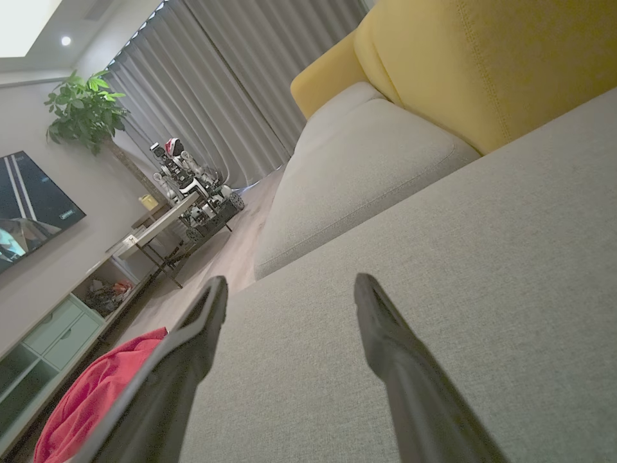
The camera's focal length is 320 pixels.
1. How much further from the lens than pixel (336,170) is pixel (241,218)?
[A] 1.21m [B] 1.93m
B
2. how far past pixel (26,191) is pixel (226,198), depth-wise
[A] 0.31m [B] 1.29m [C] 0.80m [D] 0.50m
C
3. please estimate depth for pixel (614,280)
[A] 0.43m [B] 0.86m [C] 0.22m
C
